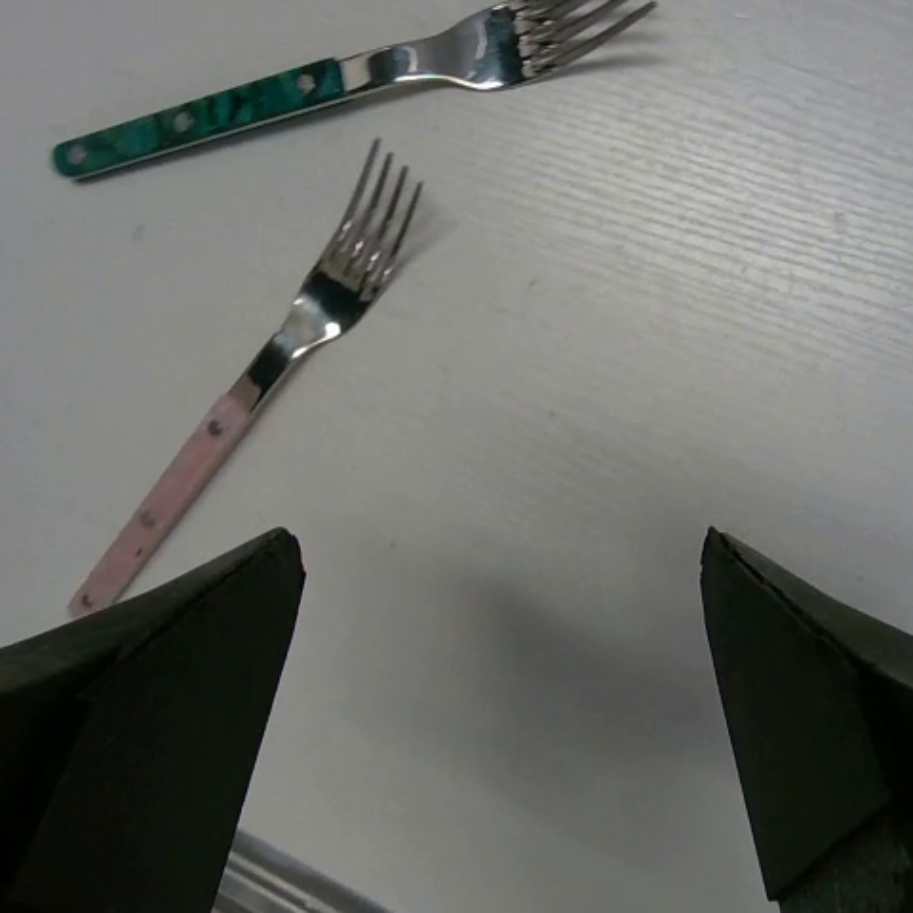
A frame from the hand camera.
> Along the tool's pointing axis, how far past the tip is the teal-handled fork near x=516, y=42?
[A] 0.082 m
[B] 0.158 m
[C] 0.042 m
B
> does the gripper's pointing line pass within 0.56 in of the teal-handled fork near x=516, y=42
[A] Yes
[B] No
B
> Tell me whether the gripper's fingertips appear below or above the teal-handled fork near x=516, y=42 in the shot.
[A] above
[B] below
B
